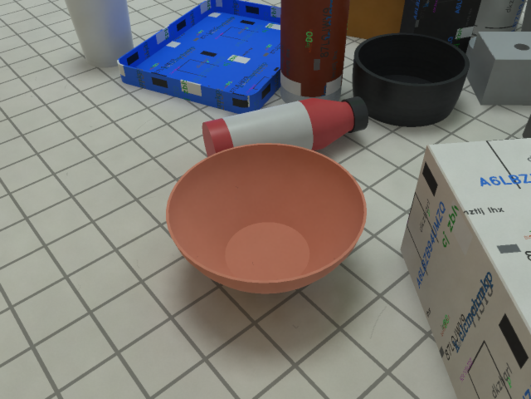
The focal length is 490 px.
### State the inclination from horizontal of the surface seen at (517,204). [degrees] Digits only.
0

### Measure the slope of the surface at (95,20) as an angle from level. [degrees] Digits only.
87

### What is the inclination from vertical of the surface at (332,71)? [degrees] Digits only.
0

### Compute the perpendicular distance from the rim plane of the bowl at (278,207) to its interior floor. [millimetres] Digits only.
47

